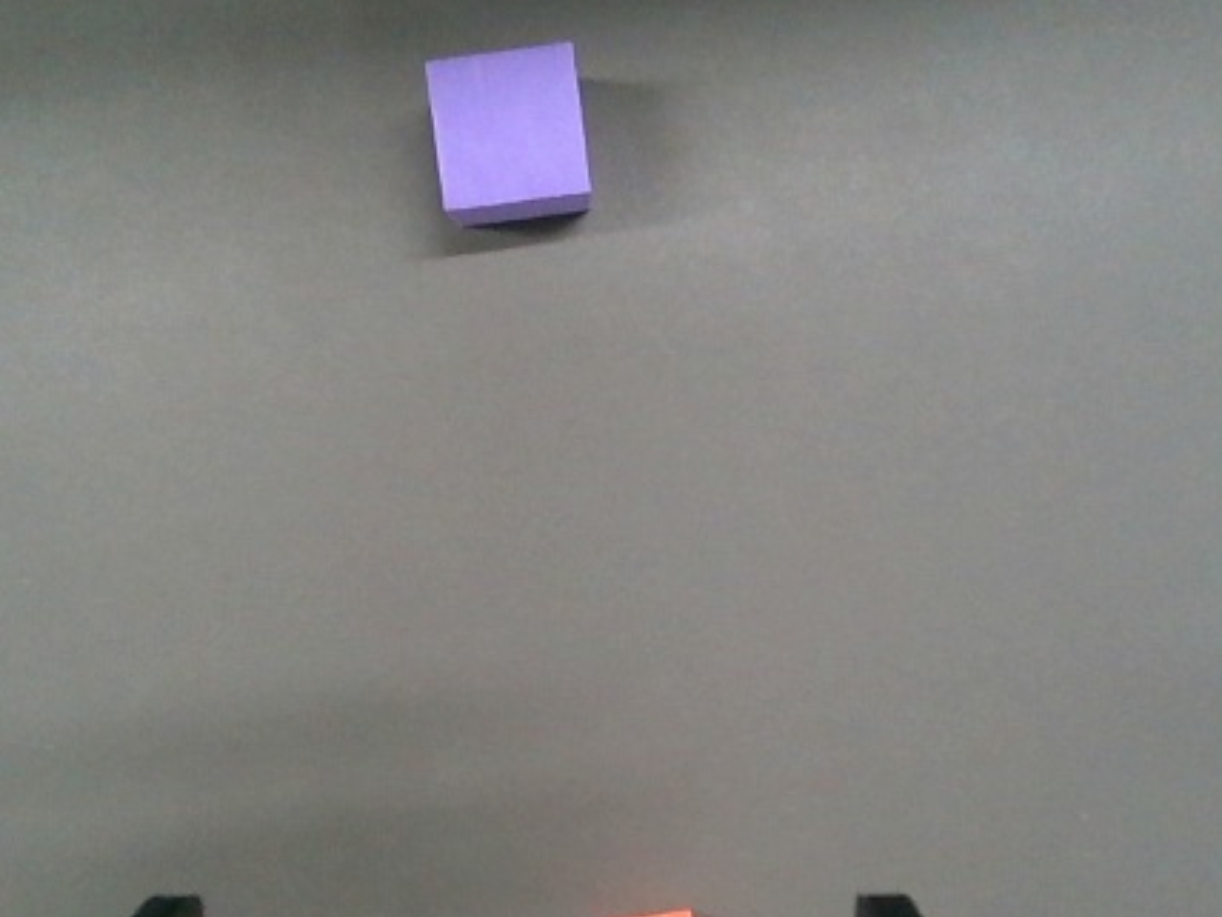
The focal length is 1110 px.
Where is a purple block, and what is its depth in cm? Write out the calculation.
Location: (506, 109)
Endpoints: (435, 145), (582, 125)
Size in the image = sqrt((582 - 435)^2 + (145 - 125)^2) = 148 px
Physical size: about 6.2 cm
Distance from the camera = focal length * physical size / size in the image = 1110 * 6.2 / 148 = 46.5 cm
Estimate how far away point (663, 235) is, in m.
0.516
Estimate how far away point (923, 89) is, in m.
0.505
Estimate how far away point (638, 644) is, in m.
0.549
